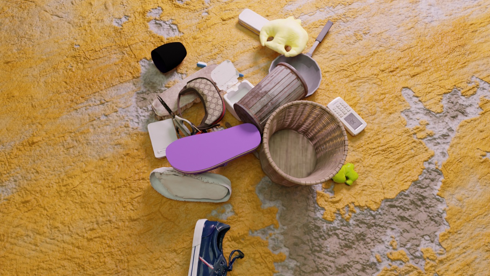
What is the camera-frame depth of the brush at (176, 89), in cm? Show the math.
Edges: (152, 105), (217, 65)
Real size across the line of sight ≈ 25.2 cm
Size in pixels = sqrt((217 - 152)^2 + (105 - 65)^2) = 76 px
Focal length ≈ 350 px
Depth = focal length * real size / size in pixels = 350 * 25.2 / 76 = 116.1 cm
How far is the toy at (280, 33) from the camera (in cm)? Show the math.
Edges: (259, 36), (308, 36)
Real size across the line of sight ≈ 16.6 cm
Size in pixels = 308 - 259 = 49 px
Depth = focal length * real size / size in pixels = 350 * 16.6 / 49 = 118.6 cm
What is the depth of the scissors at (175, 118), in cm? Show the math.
Edges: (157, 97), (197, 130)
Real size across the line of sight ≈ 16.1 cm
Size in pixels = sqrt((197 - 157)^2 + (130 - 97)^2) = 52 px
Depth = focal length * real size / size in pixels = 350 * 16.1 / 52 = 108.4 cm
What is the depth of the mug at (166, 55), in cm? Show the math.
Edges: (154, 64), (184, 47)
Real size across the line of sight ≈ 11.9 cm
Size in pixels = sqrt((184 - 154)^2 + (64 - 47)^2) = 34 px
Depth = focal length * real size / size in pixels = 350 * 11.9 / 34 = 122.5 cm
